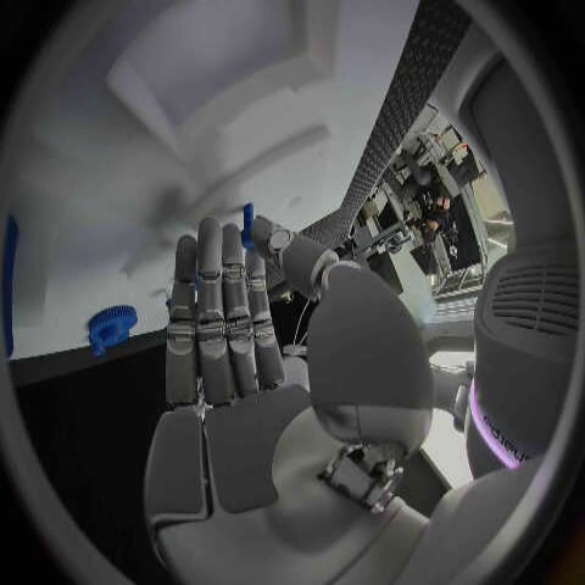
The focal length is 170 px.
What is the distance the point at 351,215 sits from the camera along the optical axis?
0.341 metres

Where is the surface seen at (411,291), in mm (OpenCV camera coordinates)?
(2629, 21, 2972)

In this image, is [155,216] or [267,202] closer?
[155,216]

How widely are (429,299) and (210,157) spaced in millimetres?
4292

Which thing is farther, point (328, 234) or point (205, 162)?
point (328, 234)

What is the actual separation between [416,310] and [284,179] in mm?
4021

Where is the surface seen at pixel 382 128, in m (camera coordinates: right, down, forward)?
(0.089, -0.125, 0.113)

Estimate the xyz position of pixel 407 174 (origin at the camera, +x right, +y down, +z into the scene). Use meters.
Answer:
(1.892, -1.494, 1.974)

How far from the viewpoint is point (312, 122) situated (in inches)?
3.19

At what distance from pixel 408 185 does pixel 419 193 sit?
0.282 meters

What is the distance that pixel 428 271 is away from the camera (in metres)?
2.329

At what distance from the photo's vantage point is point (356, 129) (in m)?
0.101

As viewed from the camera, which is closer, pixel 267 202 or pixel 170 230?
pixel 170 230

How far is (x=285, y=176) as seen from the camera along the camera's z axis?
11.4 cm

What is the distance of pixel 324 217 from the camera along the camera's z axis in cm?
26.3

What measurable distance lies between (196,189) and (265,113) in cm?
5.3

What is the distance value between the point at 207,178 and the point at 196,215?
0.027m

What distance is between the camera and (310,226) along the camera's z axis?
262 mm

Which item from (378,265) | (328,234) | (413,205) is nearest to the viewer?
(328,234)

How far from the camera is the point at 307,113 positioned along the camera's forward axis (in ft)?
0.242

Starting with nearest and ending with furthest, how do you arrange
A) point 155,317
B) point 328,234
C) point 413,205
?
point 155,317 → point 328,234 → point 413,205

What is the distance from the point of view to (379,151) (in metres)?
0.150

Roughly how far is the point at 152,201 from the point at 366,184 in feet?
0.883
